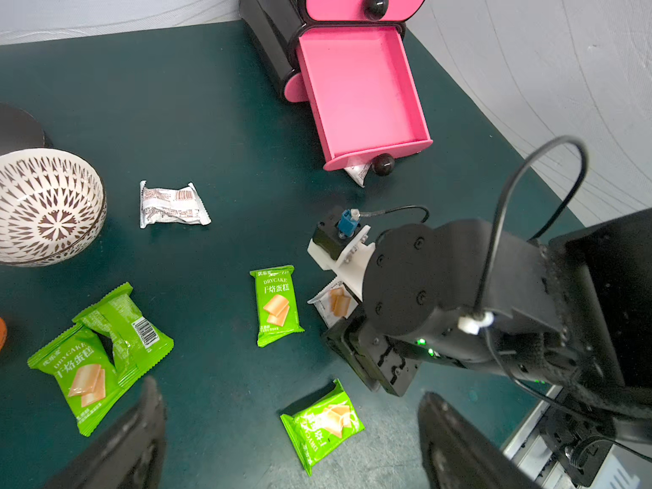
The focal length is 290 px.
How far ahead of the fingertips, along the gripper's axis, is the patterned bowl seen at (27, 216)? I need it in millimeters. 206
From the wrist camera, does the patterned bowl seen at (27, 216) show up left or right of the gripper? left
